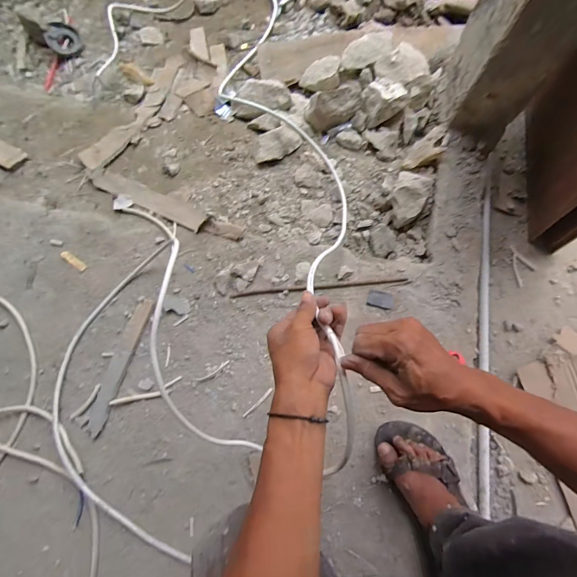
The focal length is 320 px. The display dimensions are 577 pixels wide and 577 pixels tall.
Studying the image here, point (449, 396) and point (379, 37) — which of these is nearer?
point (449, 396)

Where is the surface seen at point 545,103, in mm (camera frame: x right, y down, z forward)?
(558, -403, 695)

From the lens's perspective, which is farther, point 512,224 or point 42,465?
point 512,224

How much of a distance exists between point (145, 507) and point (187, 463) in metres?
0.100

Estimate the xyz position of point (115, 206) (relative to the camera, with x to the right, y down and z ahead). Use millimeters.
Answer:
(-385, -182, 710)

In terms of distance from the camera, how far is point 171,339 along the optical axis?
633 millimetres

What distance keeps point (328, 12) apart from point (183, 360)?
101.3cm

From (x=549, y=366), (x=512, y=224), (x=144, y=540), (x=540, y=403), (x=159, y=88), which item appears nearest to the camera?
(x=540, y=403)

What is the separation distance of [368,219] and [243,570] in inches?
25.32

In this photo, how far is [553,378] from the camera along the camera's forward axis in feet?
2.097

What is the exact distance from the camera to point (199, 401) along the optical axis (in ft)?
1.986

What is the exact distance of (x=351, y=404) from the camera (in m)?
0.607

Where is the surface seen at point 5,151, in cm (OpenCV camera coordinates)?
(-68.0, -33.0, 76.7)

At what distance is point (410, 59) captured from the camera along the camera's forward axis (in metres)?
0.771

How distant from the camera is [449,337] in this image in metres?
0.621

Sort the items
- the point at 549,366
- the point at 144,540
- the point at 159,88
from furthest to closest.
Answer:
the point at 159,88, the point at 549,366, the point at 144,540

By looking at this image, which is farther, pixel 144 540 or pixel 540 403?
pixel 144 540

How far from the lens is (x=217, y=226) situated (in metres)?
0.679

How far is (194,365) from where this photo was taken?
2.030 ft

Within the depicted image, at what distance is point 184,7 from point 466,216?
976 millimetres

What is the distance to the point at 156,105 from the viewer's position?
2.670 feet

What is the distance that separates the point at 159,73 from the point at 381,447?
104.2cm

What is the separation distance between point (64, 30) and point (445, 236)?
1.165 metres
